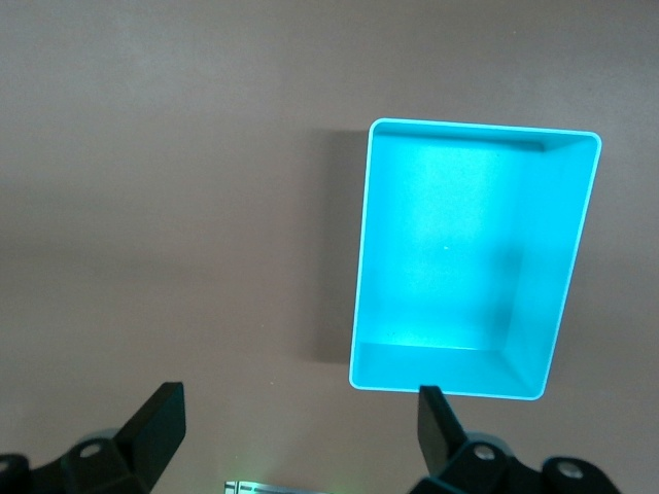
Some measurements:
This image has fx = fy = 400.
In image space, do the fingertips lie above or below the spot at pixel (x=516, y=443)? above
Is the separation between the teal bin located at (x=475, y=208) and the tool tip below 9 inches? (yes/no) no
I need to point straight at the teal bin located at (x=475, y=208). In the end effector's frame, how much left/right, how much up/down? right 8.0 inches / up 2.8 inches
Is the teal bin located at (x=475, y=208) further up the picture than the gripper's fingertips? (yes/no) yes
